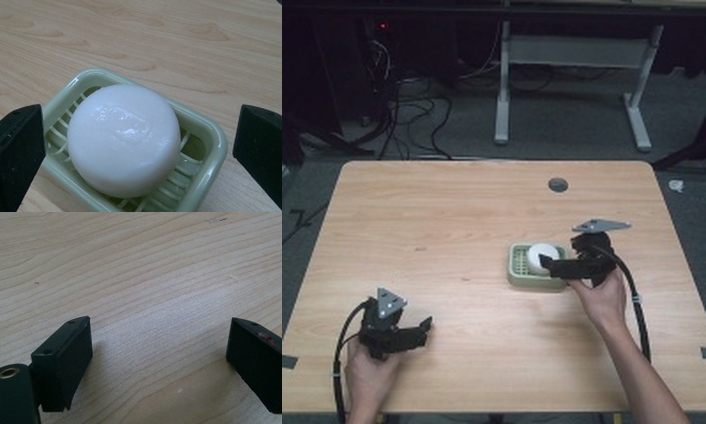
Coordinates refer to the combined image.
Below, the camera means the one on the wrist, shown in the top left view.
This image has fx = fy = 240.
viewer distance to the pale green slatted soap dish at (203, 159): 14.6 cm.
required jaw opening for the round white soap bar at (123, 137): 6.3 cm.
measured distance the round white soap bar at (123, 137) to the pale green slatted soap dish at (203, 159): 5.4 cm.
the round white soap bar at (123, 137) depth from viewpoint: 12.9 cm.
